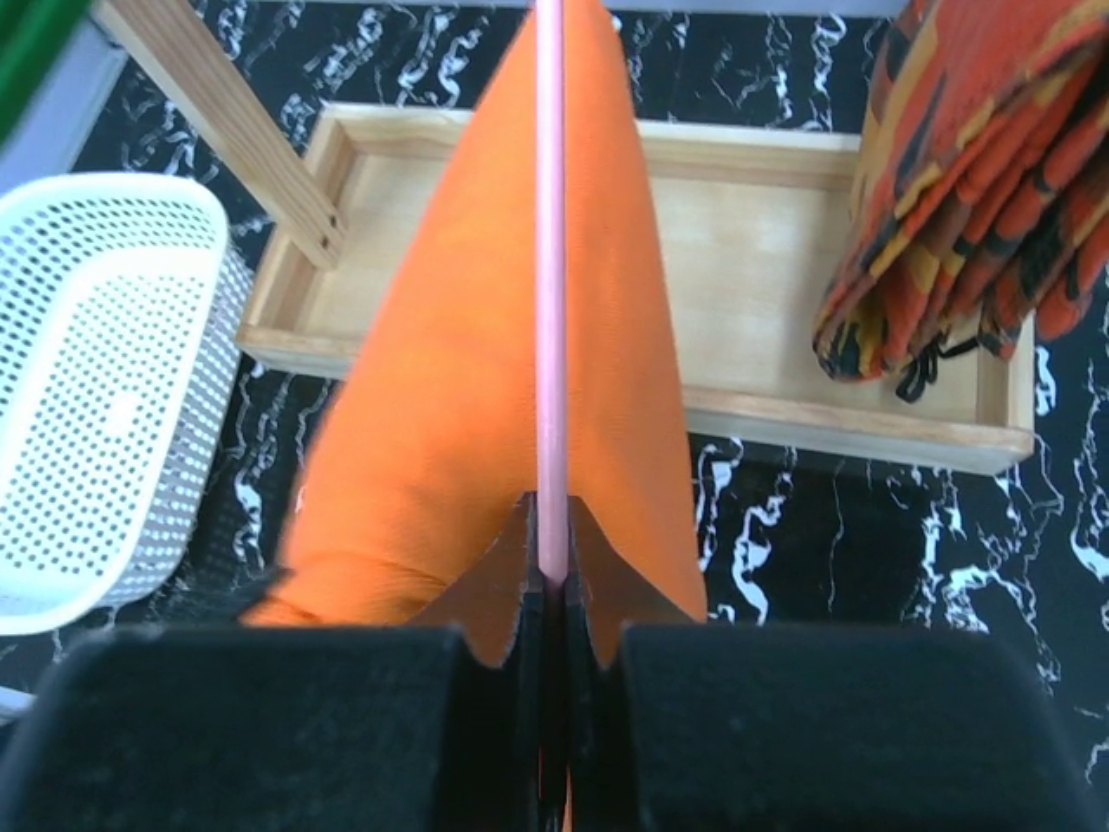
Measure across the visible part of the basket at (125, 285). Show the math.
Real span ~ 34.4 cm
Opposite edges: (124, 174), (124, 604)
Apparent span = 604 - 174 = 430 px
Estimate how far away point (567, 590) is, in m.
0.092
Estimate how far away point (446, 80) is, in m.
0.651
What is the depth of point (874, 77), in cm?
43.1
